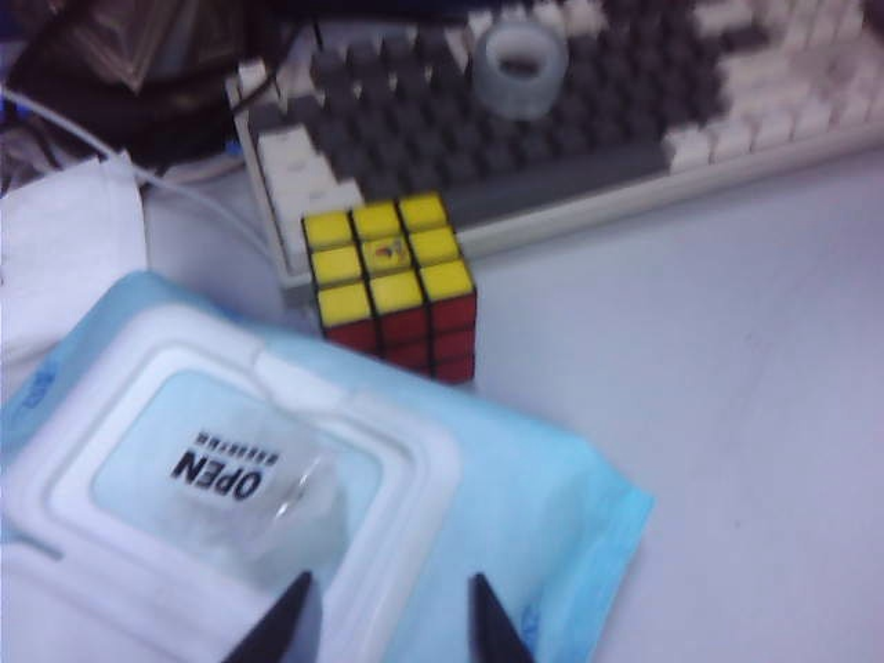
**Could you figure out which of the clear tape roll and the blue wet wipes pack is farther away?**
clear tape roll

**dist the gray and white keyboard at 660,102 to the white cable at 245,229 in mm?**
219

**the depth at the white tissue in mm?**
311

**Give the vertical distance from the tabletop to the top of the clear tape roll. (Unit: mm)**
64

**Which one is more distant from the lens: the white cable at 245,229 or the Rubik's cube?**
white cable

